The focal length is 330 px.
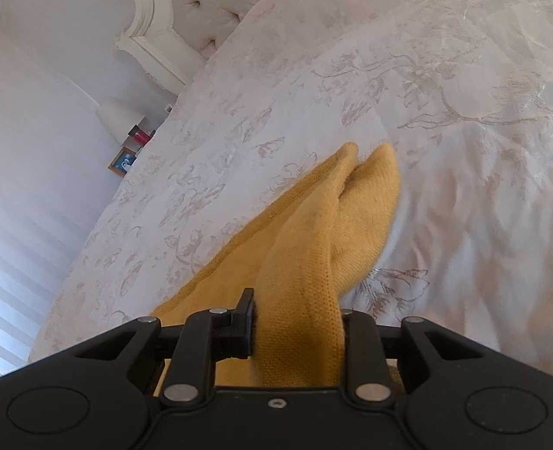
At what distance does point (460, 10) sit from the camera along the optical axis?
0.23m

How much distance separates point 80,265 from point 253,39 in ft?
2.38

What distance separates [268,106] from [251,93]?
0.15 metres

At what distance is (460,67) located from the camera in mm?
194

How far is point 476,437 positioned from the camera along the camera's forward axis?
1.53 inches

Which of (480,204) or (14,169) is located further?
(14,169)

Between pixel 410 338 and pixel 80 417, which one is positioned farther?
pixel 410 338

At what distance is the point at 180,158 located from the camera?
65.5cm

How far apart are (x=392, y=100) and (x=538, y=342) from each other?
0.21 meters

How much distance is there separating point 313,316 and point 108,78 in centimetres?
175.7

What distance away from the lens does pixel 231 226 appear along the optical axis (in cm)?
30.2

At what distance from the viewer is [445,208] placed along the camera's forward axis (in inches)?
6.00

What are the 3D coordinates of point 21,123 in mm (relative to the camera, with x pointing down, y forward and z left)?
(-515, 1219, 1297)

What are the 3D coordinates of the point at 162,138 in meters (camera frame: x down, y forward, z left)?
(-0.267, 0.949, 0.356)

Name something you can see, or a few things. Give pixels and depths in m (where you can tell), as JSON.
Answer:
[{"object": "white lamp", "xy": [116, 119], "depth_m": 1.400}, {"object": "yellow garment", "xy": [345, 215]}, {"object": "bedspread", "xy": [450, 110], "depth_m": 0.182}]

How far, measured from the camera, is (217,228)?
1.055ft

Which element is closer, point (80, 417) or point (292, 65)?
point (80, 417)

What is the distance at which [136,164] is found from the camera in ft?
3.08
